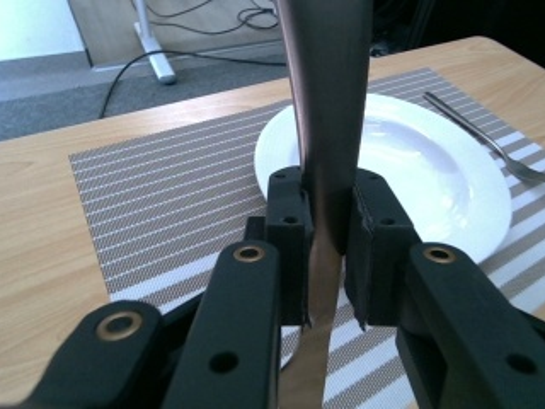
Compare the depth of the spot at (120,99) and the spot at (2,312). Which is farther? The spot at (120,99)
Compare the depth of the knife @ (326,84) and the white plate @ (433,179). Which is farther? The white plate
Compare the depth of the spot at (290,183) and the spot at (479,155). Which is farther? The spot at (479,155)
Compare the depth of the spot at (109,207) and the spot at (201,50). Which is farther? The spot at (201,50)
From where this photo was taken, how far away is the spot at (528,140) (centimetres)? 39.0 cm
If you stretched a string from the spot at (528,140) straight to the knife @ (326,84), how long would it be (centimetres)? 41.8 cm
